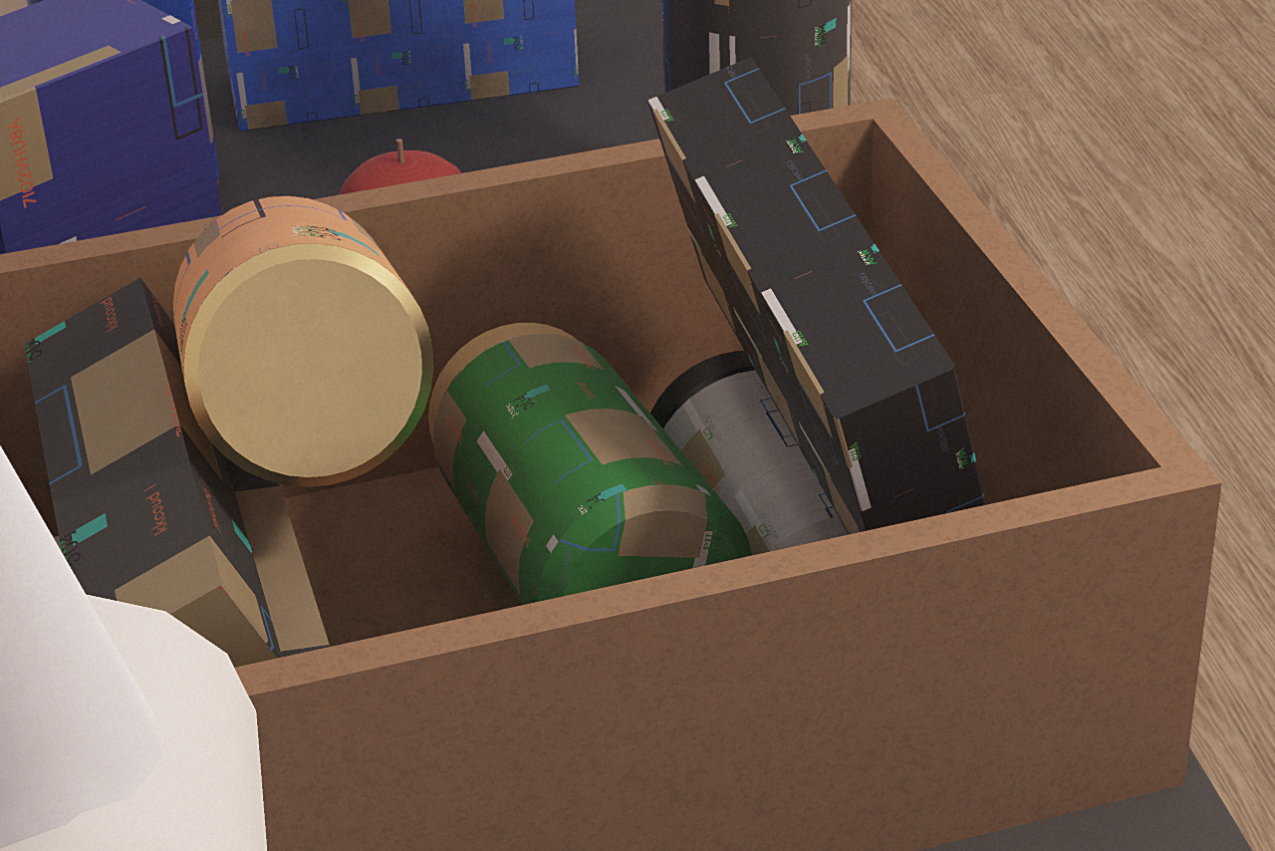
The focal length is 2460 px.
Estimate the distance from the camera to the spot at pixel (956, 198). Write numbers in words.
Eighty-six centimetres
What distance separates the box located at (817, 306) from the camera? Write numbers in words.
Seventy-four centimetres
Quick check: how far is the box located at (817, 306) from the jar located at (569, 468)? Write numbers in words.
Ten centimetres
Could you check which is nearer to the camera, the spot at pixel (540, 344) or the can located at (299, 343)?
The can located at (299, 343)
